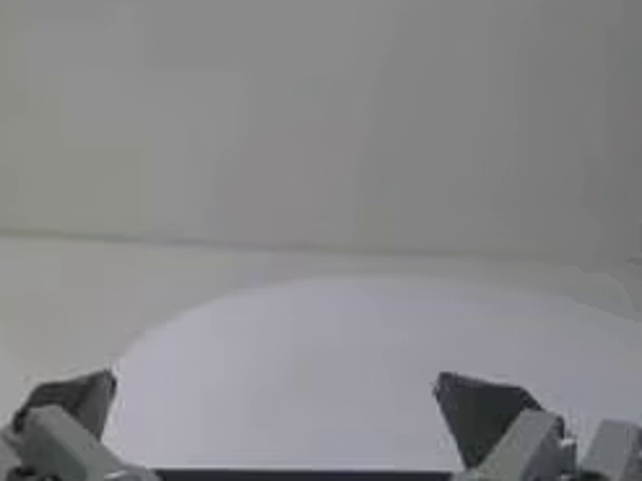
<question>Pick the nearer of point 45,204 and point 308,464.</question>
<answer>Point 308,464</answer>
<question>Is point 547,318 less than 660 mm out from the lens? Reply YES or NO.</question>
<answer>YES</answer>
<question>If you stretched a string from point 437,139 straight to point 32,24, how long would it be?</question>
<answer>About 320 mm</answer>
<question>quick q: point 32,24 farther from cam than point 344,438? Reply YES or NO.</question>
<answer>YES</answer>
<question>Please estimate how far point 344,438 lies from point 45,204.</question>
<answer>About 365 mm</answer>
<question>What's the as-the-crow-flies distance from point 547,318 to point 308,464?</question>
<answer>About 194 mm</answer>
